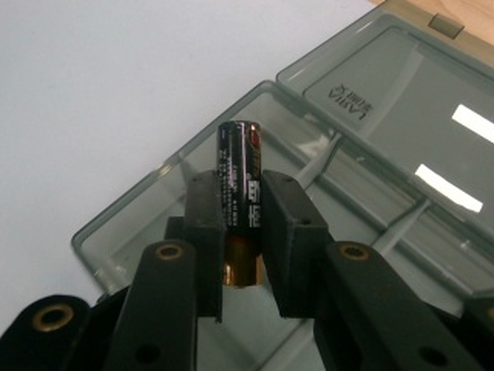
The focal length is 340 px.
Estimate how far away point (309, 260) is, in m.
0.07
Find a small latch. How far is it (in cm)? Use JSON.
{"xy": [440, 23], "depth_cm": 23.2}
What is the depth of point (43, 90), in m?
0.24
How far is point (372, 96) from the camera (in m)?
0.21
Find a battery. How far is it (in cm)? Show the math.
Position in the image: (238, 133)
Endpoints: (238, 121), (240, 286)
Size in pixels = sqrt((240 - 238)**2 + (286 - 121)**2) = 165 px
Physical size ~ 5.0 cm
Depth = focal length * physical size / size in pixels = 340 * 5.0 / 165 = 10.3 cm
